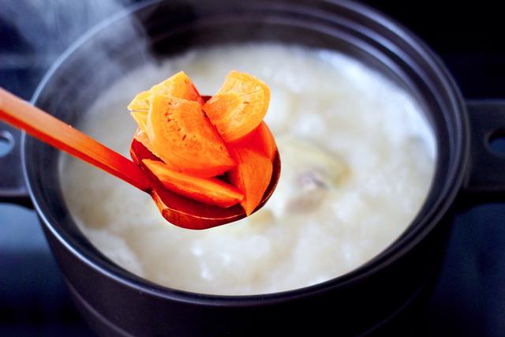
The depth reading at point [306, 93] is 0.542 meters.
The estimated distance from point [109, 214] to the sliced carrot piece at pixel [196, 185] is 0.111 meters.
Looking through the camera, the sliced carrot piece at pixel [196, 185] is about 0.380 meters away.
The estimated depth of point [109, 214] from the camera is 0.479 meters.
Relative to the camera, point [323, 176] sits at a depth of 0.488 meters.
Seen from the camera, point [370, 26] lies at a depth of 0.505 meters.
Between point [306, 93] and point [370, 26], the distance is 0.058 meters.
